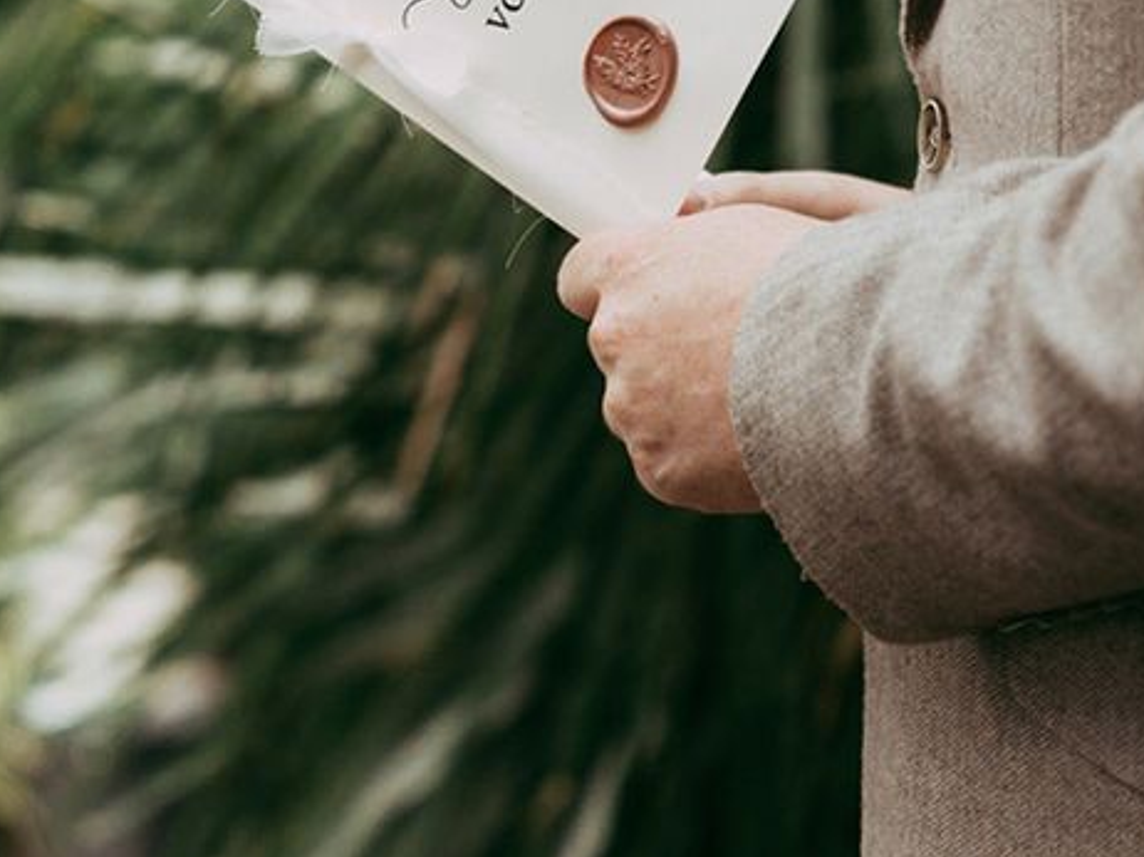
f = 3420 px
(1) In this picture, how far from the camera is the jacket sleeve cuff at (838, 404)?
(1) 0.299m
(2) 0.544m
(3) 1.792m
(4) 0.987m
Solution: 4
